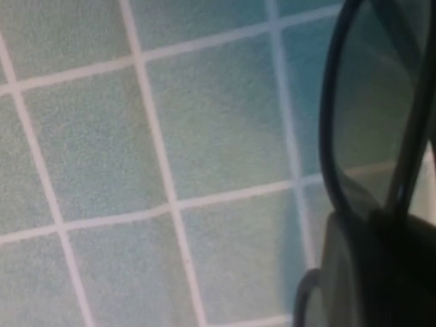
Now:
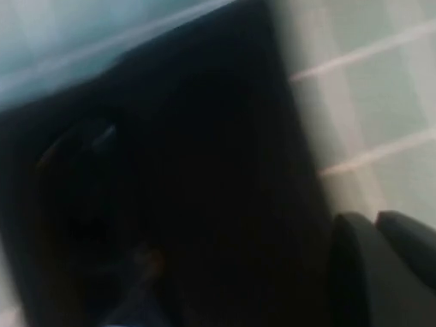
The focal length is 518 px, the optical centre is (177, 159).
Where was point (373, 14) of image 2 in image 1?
out of view
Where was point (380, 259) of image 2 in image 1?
on the gripper
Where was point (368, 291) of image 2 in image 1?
on the gripper
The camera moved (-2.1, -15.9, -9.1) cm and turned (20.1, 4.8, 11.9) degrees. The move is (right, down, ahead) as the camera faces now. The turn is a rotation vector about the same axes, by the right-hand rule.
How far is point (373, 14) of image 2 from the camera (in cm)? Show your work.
Same point in image 1: out of view, so can't triangulate
Depth by eye ≈ 27.4 cm
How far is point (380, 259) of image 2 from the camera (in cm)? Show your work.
Same point in image 1: it moves with the camera, so can't triangulate
Depth by eye ≈ 8.5 cm
